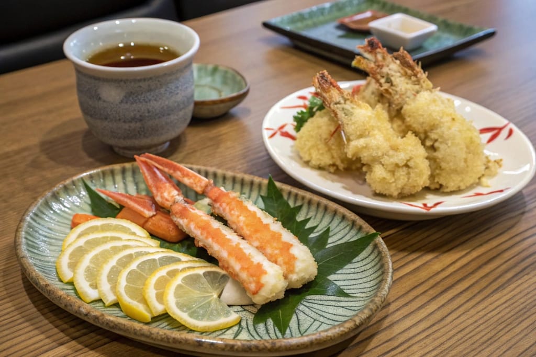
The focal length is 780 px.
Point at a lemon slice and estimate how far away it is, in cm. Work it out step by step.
Position in the image: (86, 246)
Edge pixels: (56, 263), (155, 240)
Apparent span = sqrt((155 - 56)^2 + (263 - 240)^2) = 102 px
Physical span ≈ 5.5 cm
Depth = focal length * physical span / apparent span = 780 * 5.5 / 102 = 42.1 cm
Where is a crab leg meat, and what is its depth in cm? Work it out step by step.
Position in the image: (249, 224)
Edge pixels: (144, 153), (315, 275)
Apparent span = sqrt((315 - 144)^2 + (275 - 153)^2) = 210 px
Physical span ≈ 11.4 cm
Depth = focal length * physical span / apparent span = 780 * 11.4 / 210 = 42.3 cm
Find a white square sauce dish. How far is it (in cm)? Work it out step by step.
Position in the image: (402, 31)
Edge pixels: (370, 28), (434, 32)
Apparent span = sqrt((434 - 370)^2 + (32 - 28)^2) = 64 px
Physical span ≈ 5.8 cm
Depth = focal length * physical span / apparent span = 780 * 5.8 / 64 = 70.7 cm
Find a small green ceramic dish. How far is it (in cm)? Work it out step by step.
Position in the image: (217, 90)
Edge pixels: (193, 109), (238, 72)
Apparent span = sqrt((238 - 193)^2 + (109 - 72)^2) = 58 px
Physical span ≈ 4.5 cm
Depth = focal length * physical span / apparent span = 780 * 4.5 / 58 = 60.5 cm
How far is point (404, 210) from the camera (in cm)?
44.7
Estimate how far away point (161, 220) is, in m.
0.45
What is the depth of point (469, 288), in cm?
42.6
